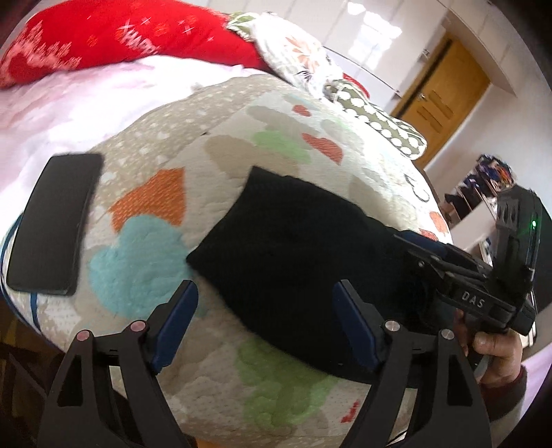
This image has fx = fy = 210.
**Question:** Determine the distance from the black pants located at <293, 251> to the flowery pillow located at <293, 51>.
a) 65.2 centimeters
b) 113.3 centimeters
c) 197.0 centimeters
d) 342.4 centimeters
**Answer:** a

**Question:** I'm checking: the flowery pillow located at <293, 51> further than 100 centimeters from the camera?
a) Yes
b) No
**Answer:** b

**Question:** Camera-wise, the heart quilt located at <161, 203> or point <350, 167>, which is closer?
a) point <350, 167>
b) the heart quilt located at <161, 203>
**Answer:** b

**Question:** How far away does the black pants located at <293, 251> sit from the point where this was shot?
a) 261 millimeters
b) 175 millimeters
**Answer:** b

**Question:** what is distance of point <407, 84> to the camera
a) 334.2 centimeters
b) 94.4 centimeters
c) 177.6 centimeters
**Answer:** c

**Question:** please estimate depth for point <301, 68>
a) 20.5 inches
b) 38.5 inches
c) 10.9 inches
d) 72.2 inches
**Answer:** a

